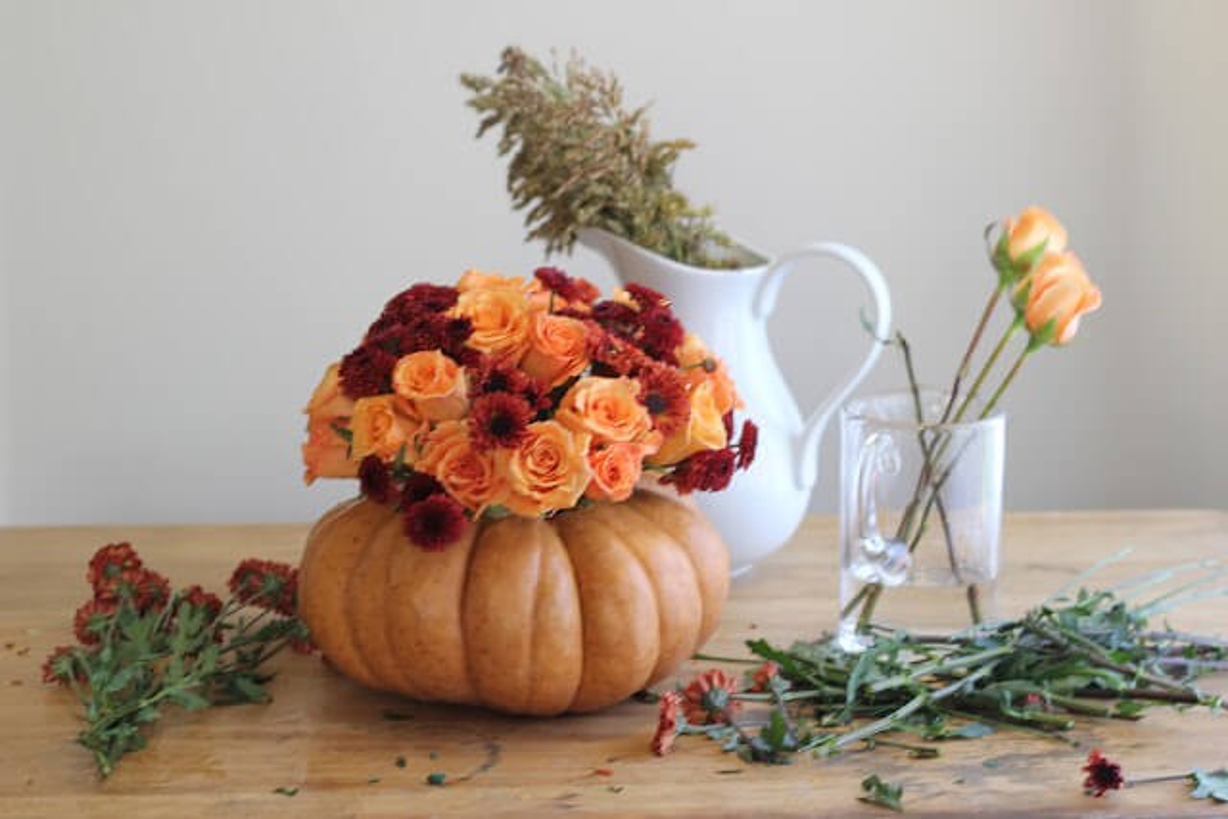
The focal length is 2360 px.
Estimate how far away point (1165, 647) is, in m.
1.387
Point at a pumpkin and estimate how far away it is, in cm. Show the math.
Pixel: (515, 601)
Opposite edges: (300, 612), (726, 593)
Size in the image = sqrt((726 - 300)^2 + (612 - 593)^2) = 426 px
Physical size ≈ 23.2 cm
Depth = focal length * physical size / size in the image = 2360 * 23.2 / 426 = 128.5 cm
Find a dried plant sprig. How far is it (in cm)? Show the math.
Pixel: (588, 160)
Opposite edges: (467, 73), (728, 265)
Size in the image = sqrt((728 - 467)^2 + (265 - 73)^2) = 324 px
Physical size ≈ 20.7 cm
Depth = focal length * physical size / size in the image = 2360 * 20.7 / 324 = 150.8 cm
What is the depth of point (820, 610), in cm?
150.3
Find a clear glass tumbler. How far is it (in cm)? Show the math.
Pixel: (918, 516)
Opposite edges: (912, 630), (923, 390)
Size in the image = sqrt((923 - 912)^2 + (630 - 390)^2) = 240 px
Physical size ≈ 14.1 cm
Depth = focal length * physical size / size in the image = 2360 * 14.1 / 240 = 138.7 cm
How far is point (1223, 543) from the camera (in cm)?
164.1
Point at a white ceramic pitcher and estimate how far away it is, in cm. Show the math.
Pixel: (753, 374)
Opposite edges: (733, 248), (791, 536)
Size in the image = sqrt((791 - 733)^2 + (536 - 248)^2) = 294 px
Physical size ≈ 18.9 cm
Depth = focal length * physical size / size in the image = 2360 * 18.9 / 294 = 151.7 cm
